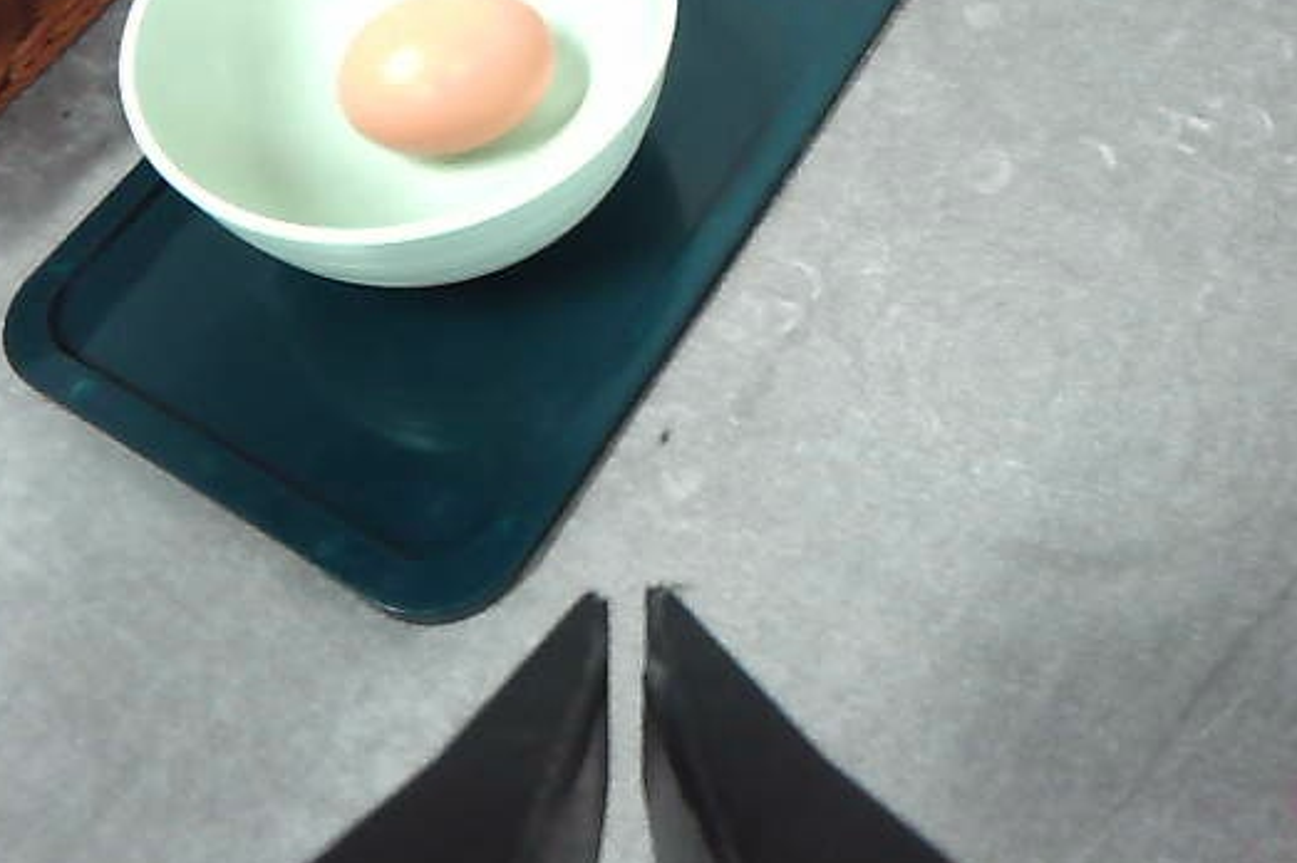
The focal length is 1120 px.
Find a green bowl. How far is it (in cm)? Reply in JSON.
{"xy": [244, 53], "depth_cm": 29.9}
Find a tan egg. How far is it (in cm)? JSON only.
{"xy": [447, 65], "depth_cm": 28.7}
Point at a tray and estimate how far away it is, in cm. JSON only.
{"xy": [432, 440], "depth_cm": 28.2}
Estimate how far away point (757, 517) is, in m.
0.27
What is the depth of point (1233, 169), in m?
0.30
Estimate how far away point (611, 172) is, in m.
0.27
